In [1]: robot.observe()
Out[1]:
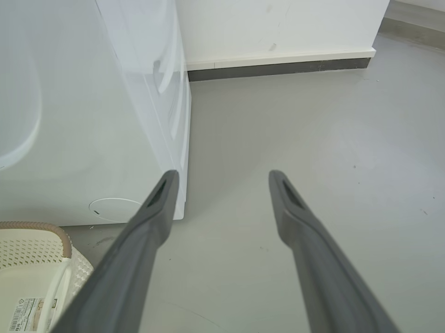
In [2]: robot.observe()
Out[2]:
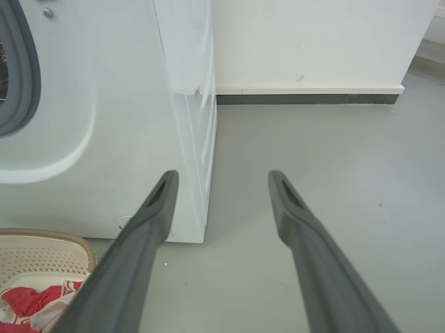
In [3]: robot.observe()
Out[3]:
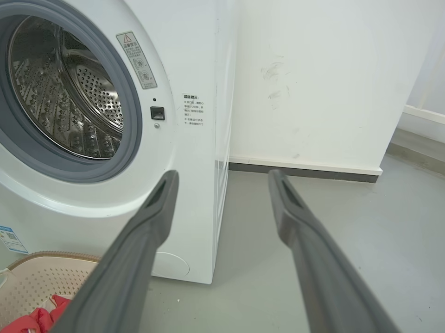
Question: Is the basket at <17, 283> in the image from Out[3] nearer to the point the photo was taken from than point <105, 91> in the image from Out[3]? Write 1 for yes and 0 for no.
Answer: 1

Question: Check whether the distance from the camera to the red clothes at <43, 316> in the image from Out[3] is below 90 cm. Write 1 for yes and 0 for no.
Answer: 1

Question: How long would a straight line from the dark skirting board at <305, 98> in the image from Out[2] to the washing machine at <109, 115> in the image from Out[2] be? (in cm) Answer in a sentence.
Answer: That's roughly 78.1 cm.

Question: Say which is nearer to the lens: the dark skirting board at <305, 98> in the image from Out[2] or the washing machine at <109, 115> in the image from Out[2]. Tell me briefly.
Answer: The washing machine, by the look of it.

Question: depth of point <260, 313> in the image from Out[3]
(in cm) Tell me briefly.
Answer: About 56.8 cm.

